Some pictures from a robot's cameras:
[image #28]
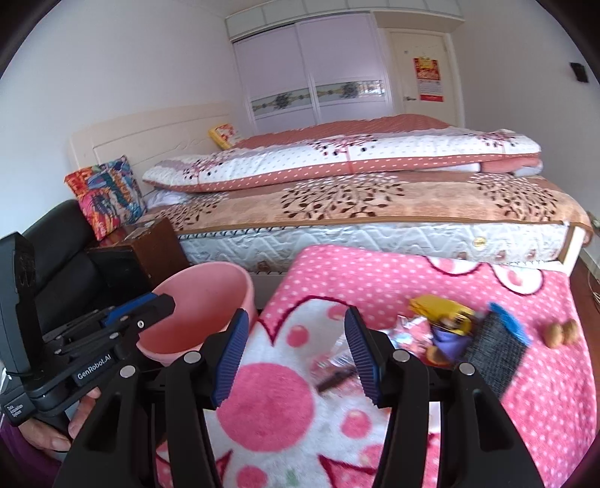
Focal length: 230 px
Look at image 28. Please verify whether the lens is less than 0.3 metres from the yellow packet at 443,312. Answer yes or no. Yes.
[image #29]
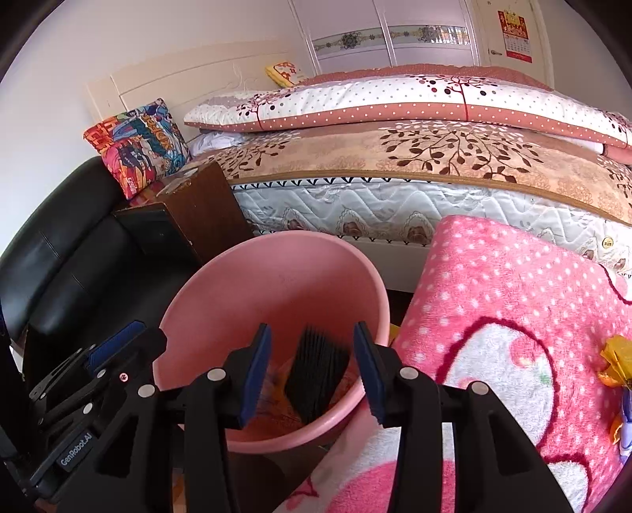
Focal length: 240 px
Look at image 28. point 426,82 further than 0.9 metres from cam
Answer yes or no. Yes.
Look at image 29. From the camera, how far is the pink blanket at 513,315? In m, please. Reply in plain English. Along the camera's viewing axis, the pink blanket at 513,315 is 0.152 metres out.
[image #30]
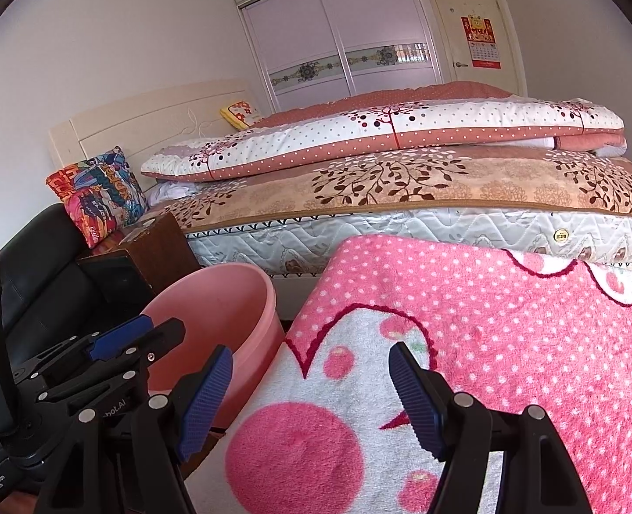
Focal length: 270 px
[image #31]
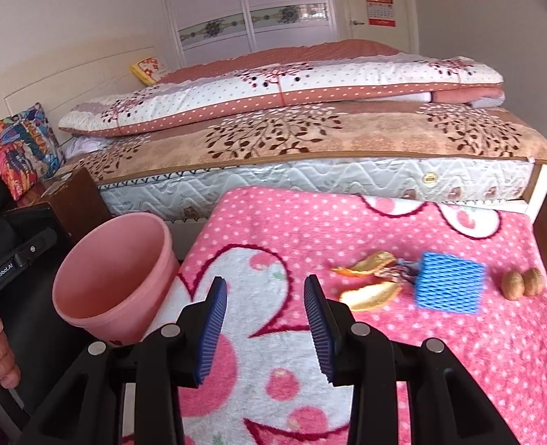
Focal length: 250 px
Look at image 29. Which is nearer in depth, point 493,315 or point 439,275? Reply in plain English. The nearer to the camera, of point 493,315 and point 439,275, is point 493,315.
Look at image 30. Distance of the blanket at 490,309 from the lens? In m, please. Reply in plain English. Looking through the camera, the blanket at 490,309 is about 0.226 metres away.
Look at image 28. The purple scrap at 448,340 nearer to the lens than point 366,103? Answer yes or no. Yes.
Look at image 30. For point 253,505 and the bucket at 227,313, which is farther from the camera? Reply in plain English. Of point 253,505 and the bucket at 227,313, the more remote from the camera is the bucket at 227,313.
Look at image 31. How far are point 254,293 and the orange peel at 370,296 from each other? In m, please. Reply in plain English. The vector from point 254,293 to the orange peel at 370,296 has a length of 0.128 metres.
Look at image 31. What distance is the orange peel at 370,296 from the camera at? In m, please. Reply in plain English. The orange peel at 370,296 has a depth from the camera of 0.245 metres.
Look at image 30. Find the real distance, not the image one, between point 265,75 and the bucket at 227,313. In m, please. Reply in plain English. A straight line from point 265,75 to the bucket at 227,313 would be 2.835 metres long.
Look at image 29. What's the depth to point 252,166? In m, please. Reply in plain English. The range from the camera to point 252,166 is 0.581 metres.
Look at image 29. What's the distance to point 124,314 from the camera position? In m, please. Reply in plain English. The camera is separated from point 124,314 by 0.517 metres.
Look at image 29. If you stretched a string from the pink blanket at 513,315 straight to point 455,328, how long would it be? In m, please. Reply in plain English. distance from the pink blanket at 513,315 to point 455,328 is roughly 0.062 metres
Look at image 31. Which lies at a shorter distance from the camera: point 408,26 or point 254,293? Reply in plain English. Of point 408,26 and point 254,293, nearest the camera position is point 254,293.
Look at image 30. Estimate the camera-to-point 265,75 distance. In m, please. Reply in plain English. Along the camera's viewing axis, point 265,75 is 2.360 metres out.
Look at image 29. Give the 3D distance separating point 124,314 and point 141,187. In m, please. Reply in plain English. From point 124,314 to point 141,187 it is 0.436 metres.
